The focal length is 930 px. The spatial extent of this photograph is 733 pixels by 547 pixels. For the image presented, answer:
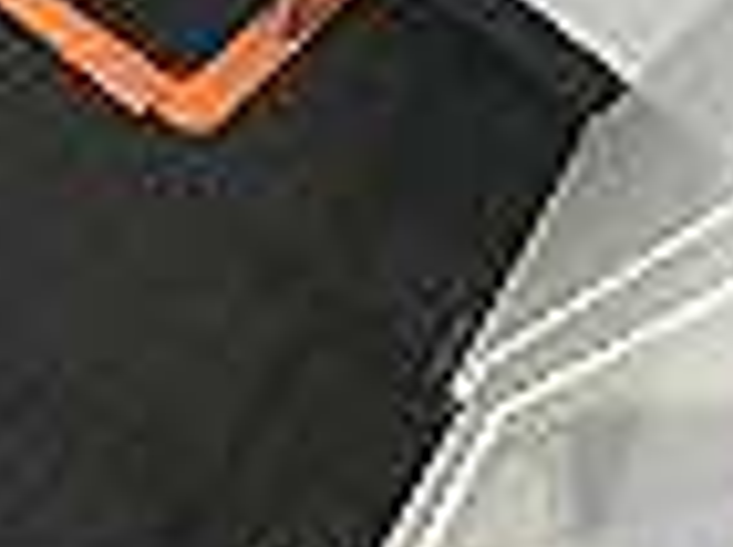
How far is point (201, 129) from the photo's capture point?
110.8 centimetres

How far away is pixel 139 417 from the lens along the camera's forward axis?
95.9 centimetres

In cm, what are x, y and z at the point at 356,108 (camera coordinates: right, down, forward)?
(-1.2, -22.1, 122.4)

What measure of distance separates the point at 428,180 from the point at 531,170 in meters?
0.18

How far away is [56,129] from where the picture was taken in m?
1.04

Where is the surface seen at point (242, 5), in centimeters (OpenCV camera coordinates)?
(-16.0, -35.1, 119.7)

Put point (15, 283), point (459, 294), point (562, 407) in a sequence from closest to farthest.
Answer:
point (562, 407)
point (15, 283)
point (459, 294)

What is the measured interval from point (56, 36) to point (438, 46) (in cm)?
53.4

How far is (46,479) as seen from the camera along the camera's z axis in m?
0.90

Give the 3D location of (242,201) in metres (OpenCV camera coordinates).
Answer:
(-0.144, -0.087, 1.102)

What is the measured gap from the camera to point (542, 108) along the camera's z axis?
137.4 cm

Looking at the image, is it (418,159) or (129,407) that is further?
(418,159)

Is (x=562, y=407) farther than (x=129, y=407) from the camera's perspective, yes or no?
No

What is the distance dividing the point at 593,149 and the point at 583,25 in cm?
17.7

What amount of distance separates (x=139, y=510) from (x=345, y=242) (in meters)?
0.39

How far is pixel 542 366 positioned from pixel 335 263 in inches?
12.78

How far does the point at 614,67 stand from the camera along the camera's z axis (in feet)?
4.24

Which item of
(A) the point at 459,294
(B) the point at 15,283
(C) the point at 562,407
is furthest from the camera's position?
(A) the point at 459,294

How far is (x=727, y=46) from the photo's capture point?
100.5 cm

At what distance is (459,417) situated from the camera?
41.04 inches

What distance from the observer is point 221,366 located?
1.01 m

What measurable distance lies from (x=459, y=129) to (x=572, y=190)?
0.19 m
